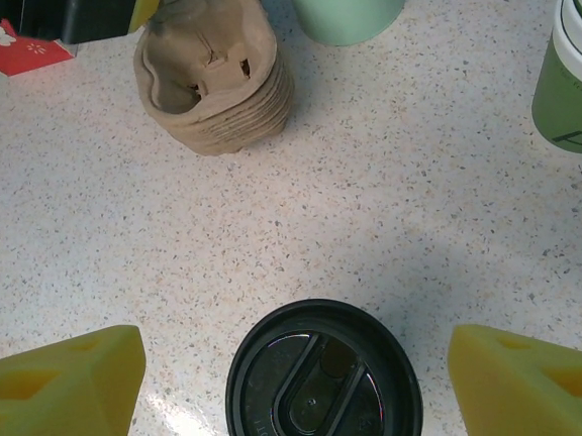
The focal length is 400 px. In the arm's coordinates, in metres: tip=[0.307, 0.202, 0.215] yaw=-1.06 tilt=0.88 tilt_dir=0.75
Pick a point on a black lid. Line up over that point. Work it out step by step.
Black lid: at (320, 369)
Spot straight below the gripper: (347, 350)
Error right in the picture ≈ -0.013 m
Error up in the picture ≈ -0.007 m
Picture right, in the arm's axes = (cos(yaw), sin(yaw)) = (cos(-1.06), sin(-1.06)) = (0.489, -0.872)
Picture up, in the arm's axes = (-sin(yaw), cos(yaw)) = (0.872, 0.489)
Move = error right × picture right + error up × picture up = -0.013 × (0.489, -0.872) + (-0.007) × (0.872, 0.489) = (-0.012, 0.008) m
Goal = tip + move = (0.307, 0.202) + (-0.012, 0.008) = (0.295, 0.210) m
Distance to move = √((-0.012)² + 0.008²) = 0.014 m
Lined up before moving (within 0.02 m)? 0.014 < 0.02, so yes
